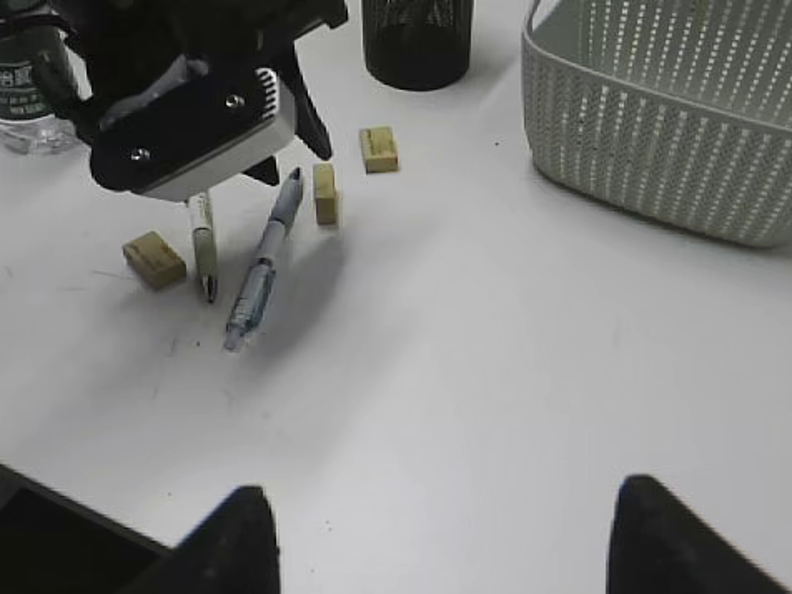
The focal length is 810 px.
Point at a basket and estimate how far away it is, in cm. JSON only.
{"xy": [709, 117], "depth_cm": 42.3}
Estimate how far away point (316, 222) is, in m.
0.491
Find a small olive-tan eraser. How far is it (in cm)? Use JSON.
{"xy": [325, 190], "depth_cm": 47.8}
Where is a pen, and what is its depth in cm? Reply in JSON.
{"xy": [255, 295], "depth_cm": 44.3}
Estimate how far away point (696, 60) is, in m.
0.557
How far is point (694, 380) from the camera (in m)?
0.424
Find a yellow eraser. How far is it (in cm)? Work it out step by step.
Pixel: (155, 262)
Endpoints: (137, 238), (172, 283)
Size in the image = sqrt((172 - 137)^2 + (283 - 238)^2) = 57 px
Physical size ≈ 3.4 cm
Depth = focal length * physical size / size in the image = 810 * 3.4 / 57 = 48.3 cm
